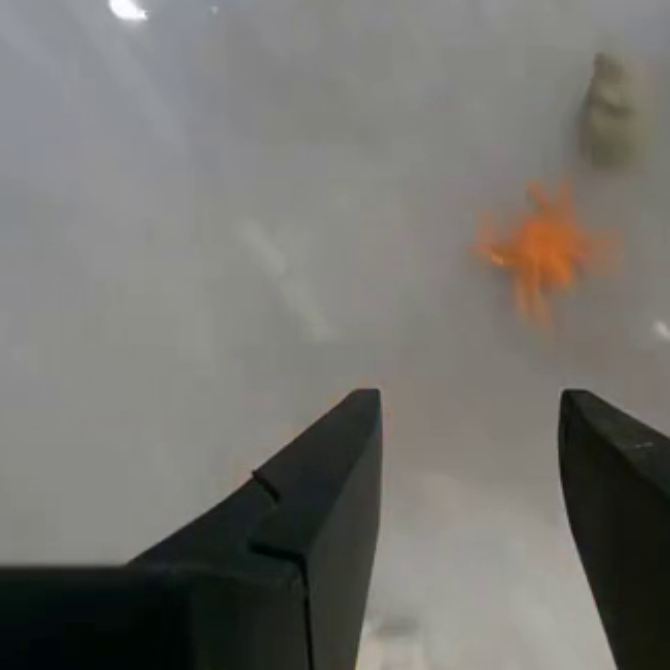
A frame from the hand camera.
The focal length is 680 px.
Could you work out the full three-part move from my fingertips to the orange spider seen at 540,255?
Right by 0.7 inches / up by 0.5 inches / forward by 2.4 inches.
